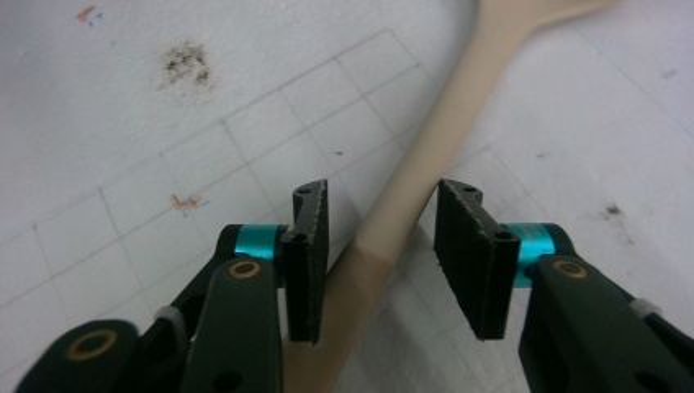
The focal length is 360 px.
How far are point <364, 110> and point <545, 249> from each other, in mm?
76
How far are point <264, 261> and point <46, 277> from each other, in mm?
93
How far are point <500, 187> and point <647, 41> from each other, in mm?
81
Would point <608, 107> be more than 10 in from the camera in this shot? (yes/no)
no
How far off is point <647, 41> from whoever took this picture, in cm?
12.8
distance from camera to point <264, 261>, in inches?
2.7
